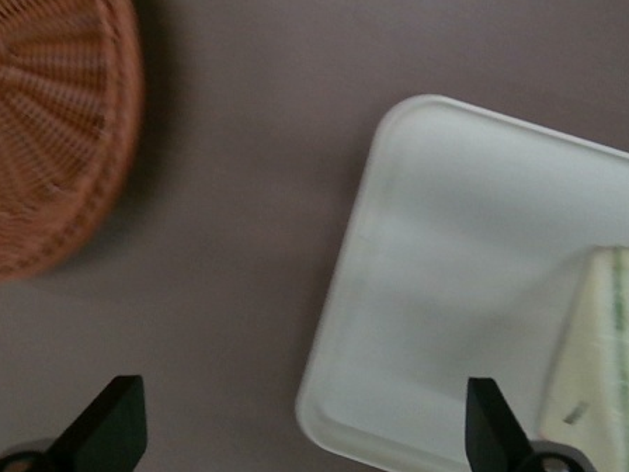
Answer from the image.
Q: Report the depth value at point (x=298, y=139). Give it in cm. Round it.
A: 35 cm
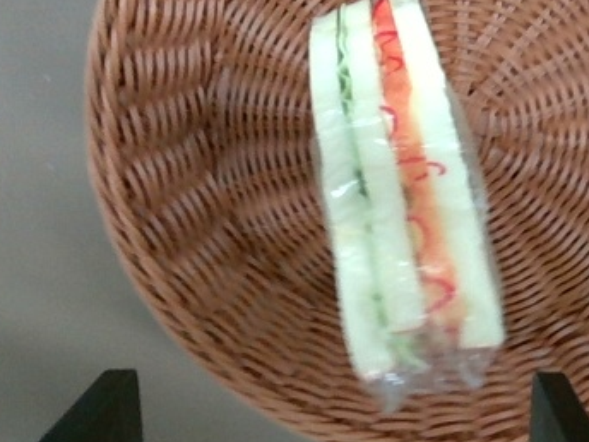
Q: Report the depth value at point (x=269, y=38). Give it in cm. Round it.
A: 29 cm
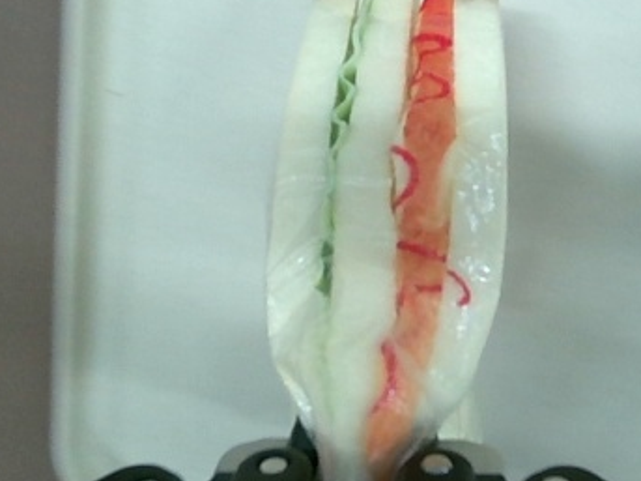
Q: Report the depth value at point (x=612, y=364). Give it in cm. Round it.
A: 24 cm
